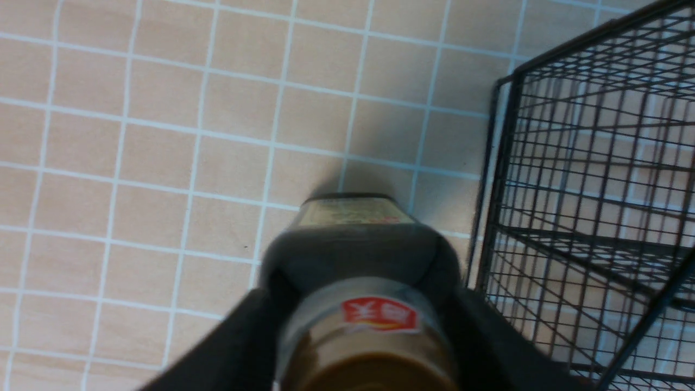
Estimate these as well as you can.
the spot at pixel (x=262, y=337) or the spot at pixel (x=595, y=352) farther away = The spot at pixel (x=595, y=352)
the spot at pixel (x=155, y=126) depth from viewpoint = 0.318 m
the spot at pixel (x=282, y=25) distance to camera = 0.313 m
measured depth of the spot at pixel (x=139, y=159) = 0.319 m
